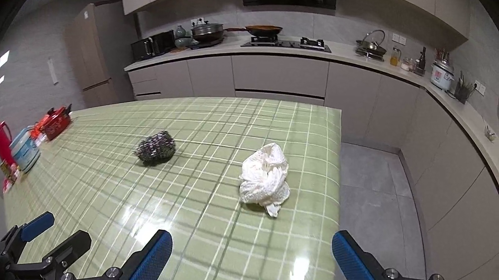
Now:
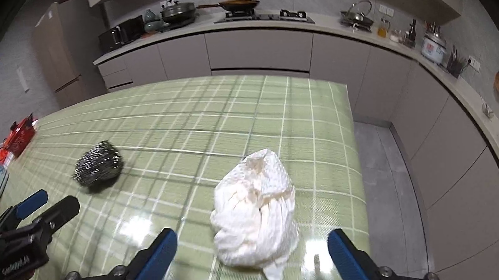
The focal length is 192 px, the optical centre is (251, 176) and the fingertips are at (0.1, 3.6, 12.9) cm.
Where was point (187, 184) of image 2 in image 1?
[223, 163]
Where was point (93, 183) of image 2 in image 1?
[152, 158]
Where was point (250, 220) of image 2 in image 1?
[261, 177]
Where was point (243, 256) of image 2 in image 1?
[255, 193]
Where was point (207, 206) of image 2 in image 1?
[236, 176]
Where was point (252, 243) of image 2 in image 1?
[261, 187]
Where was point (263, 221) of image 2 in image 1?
[268, 177]
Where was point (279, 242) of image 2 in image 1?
[276, 187]
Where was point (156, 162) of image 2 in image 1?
[201, 150]
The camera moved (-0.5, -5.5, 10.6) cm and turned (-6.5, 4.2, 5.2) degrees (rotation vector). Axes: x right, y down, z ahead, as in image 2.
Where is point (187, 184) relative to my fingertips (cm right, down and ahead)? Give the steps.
Match in image 1: (223, 163)
Lens distortion: small
Without the rotation = (223, 163) rotated by (6.5, -4.2, -5.2) degrees = (206, 144)
Disparity in y = 144 - 184 = -40 px
Pixels from centre = 144 - 176 = -32 px
Depth = (focal length * move down - pixels from centre * move ahead) / disparity = (192 * (-5.5) - (-32) * 10.6) / (-40) = (-1056 - (-339.2)) / (-40) = -716.8 / (-40) = 17.9 cm
Right of the camera: about -6.2 cm
Down from the camera: about 0.8 cm
Offset = (right, down, depth) - fingertips = (-6.2, 0.8, 17.9) - (0.1, 3.6, 12.9) = (-6.3, -2.8, 5.0) cm
If I closed now, would that point be between the fingertips? no
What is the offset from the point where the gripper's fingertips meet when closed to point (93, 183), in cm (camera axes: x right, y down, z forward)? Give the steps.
Match in image 1: (152, 158)
Lens distortion: too large to triangulate
Estimated depth: about 17.0 cm
Right of the camera: about -18.8 cm
Down from the camera: about 0.9 cm
Offset = (right, down, depth) - fingertips = (-18.8, 0.9, 17.0) - (0.1, 3.6, 12.9) = (-18.9, -2.7, 4.1) cm
If I closed now, would that point be between the fingertips? no
